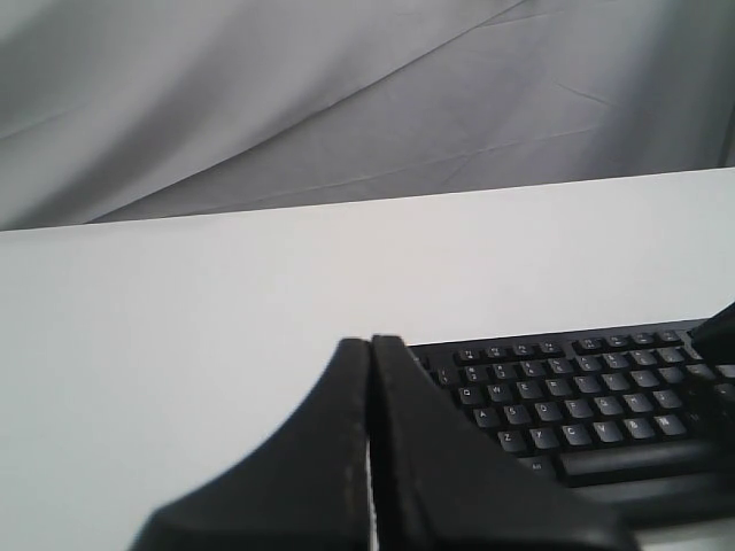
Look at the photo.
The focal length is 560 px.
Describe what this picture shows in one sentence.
A black keyboard lies on a plain white tabletop in front of a grey backdrop, with dark gripper parts blurred in the foreground.

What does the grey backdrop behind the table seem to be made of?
It seems to be made of fabric, hanging in soft folds.

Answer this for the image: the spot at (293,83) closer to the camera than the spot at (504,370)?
no

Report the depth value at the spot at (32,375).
Estimated at 16.7 in.

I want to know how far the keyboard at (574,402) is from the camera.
I'd estimate 13.5 in.

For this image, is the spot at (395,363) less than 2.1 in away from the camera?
no

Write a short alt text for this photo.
Black keyboard on a white table

